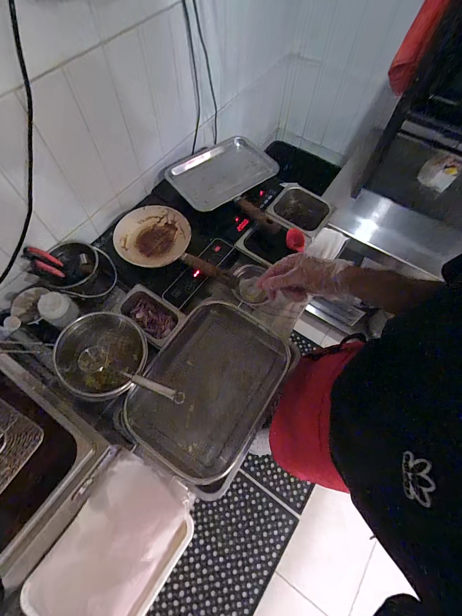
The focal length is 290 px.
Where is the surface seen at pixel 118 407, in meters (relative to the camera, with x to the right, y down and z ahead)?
(-0.245, 0.218, 0.622)

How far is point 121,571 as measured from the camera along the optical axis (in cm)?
49.3

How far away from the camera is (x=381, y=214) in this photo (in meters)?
1.07

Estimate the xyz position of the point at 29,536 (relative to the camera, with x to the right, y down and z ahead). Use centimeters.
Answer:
(-31.1, 35.3, 43.9)

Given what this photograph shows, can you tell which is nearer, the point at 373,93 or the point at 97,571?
the point at 97,571

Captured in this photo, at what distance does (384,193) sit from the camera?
1.05 m

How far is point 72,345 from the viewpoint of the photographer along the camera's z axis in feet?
2.09

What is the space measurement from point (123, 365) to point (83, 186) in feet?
1.51

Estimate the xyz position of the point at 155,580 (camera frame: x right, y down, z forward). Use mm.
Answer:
(-135, 487, 511)

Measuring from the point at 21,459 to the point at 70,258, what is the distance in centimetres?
45.1

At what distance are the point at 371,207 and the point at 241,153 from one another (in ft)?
1.70

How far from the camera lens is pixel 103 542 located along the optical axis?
499mm

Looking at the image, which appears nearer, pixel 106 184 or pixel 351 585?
pixel 106 184

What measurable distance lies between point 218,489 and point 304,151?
1.49 metres

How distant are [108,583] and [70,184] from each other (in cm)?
80.7

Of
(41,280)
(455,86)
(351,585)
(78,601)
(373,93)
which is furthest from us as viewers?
(373,93)

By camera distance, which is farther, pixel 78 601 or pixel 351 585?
pixel 351 585

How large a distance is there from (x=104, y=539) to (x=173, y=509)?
124mm

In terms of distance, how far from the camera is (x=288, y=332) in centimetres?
73.9

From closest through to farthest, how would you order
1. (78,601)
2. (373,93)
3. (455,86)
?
(78,601)
(455,86)
(373,93)

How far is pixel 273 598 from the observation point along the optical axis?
3.850ft

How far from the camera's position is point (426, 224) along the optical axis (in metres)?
1.08

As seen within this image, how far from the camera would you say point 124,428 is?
607 millimetres
